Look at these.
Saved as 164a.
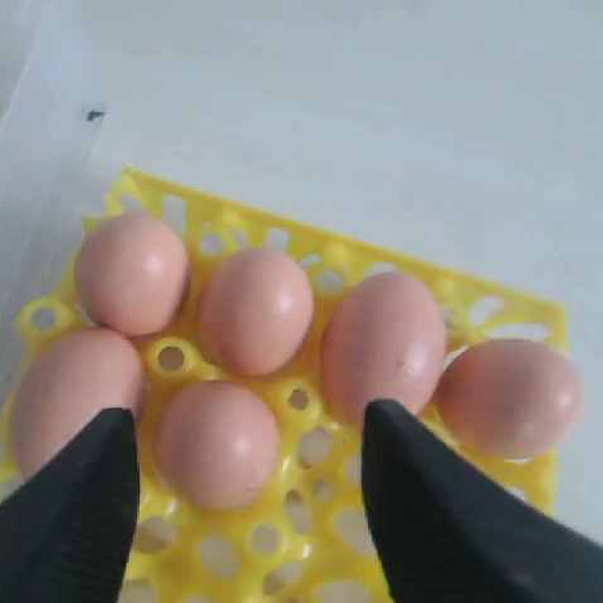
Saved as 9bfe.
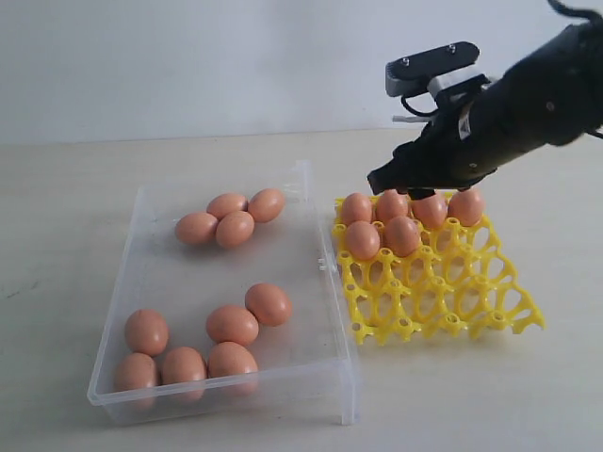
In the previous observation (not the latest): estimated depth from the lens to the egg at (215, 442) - 0.190 metres
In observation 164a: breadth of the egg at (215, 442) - 0.041 metres
